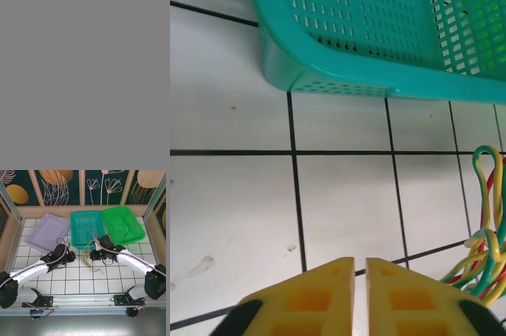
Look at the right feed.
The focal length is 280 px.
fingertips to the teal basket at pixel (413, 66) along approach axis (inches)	3.2
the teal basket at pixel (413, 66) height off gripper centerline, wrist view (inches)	up: 2.2
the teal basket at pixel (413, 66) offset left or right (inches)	right: 1.1
